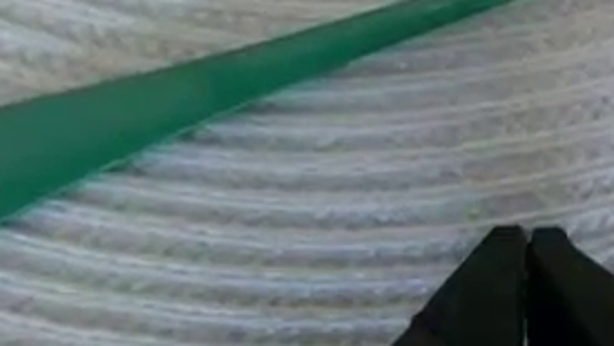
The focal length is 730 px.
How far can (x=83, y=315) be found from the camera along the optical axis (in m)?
0.11

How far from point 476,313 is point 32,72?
72mm

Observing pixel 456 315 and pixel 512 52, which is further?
pixel 512 52

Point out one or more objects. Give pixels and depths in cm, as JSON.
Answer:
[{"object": "green handle", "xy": [193, 99], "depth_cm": 10.5}]

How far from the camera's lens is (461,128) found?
0.10 meters

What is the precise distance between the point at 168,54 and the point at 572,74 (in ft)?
0.19

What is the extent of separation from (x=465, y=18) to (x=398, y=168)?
24 mm

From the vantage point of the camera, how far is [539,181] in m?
0.10

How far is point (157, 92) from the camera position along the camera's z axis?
0.11m

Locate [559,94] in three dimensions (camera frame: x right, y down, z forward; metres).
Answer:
(0.037, -0.011, 0.101)

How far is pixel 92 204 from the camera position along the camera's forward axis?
0.11 meters

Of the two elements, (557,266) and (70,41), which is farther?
(70,41)

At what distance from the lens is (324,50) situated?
0.10 m

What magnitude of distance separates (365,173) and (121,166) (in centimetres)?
3.4

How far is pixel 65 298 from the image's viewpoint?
0.11m

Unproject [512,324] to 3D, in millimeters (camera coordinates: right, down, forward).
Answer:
(21, 16, 72)

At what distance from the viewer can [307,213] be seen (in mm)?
108
